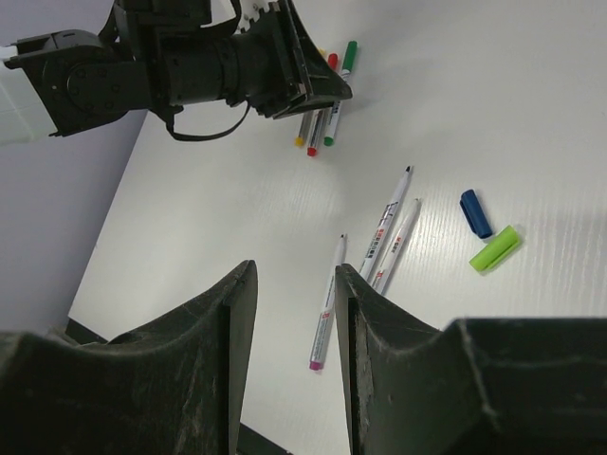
Work out how much farther the point at column 17, row 233 lies from the camera than the point at column 160, row 116 does. Answer in cm. Use a full sentence.
Along the viewing axis, the point at column 17, row 233 lies beyond the point at column 160, row 116 by 35.3 centimeters.

Could you figure out which of the point at column 110, row 159 and the point at column 174, row 347 is farther away? Use a full sentence.
Given the point at column 110, row 159 and the point at column 174, row 347, the farther one from the lens is the point at column 110, row 159.

What depth does the camera see the point at column 289, row 376 at (cm)? Use a full sentence.
The distance between the lens and the point at column 289, row 376 is 36.2 centimeters.

Do you think the point at column 274, row 282 or the point at column 119, row 131 is closer to the camera? Use a full sentence.
Between the point at column 274, row 282 and the point at column 119, row 131, the one more in the foreground is the point at column 274, row 282.

Distance from the point at column 274, row 282 to the point at column 174, row 347 (cm)? Use a full sentence.
The estimated distance from the point at column 274, row 282 to the point at column 174, row 347 is 34.9 centimeters.

